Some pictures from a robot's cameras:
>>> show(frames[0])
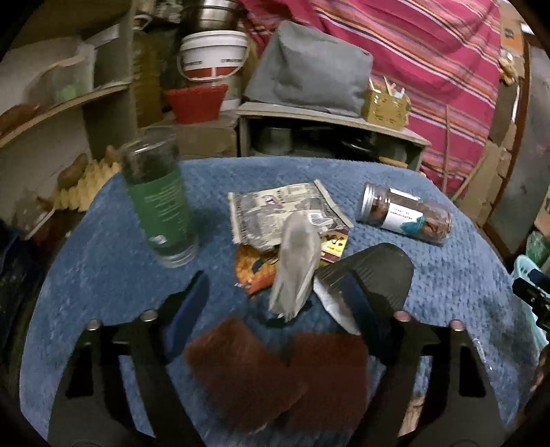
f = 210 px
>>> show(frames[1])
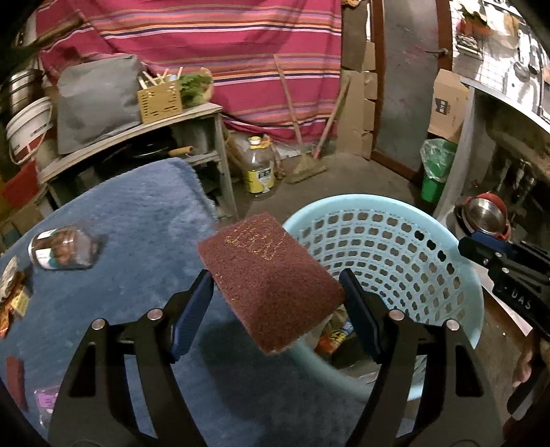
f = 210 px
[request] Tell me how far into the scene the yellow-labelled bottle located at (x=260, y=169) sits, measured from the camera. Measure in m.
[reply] Its depth is about 1.068 m.
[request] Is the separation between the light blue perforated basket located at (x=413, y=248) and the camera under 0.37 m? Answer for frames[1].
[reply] Yes.
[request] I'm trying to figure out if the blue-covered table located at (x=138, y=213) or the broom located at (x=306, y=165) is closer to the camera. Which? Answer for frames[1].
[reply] Pretty sure it's the blue-covered table.
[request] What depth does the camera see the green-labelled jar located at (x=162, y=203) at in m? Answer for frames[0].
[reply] Close to 0.163 m.
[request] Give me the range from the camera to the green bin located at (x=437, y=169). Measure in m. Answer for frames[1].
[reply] Approximately 0.719 m.
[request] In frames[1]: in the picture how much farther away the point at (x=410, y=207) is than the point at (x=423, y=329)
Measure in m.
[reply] 0.190 m, approximately.
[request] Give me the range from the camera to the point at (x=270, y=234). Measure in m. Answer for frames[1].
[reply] The depth is 0.132 m.
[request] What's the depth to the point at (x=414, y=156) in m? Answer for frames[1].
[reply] It's 1.191 m away.
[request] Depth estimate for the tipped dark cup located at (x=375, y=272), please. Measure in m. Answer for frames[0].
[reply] 0.156 m.
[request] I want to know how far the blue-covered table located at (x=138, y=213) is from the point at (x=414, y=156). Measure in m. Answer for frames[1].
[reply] Somewhere around 1.545 m.
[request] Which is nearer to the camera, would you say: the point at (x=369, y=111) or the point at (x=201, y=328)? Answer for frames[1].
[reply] The point at (x=201, y=328) is nearer the lens.
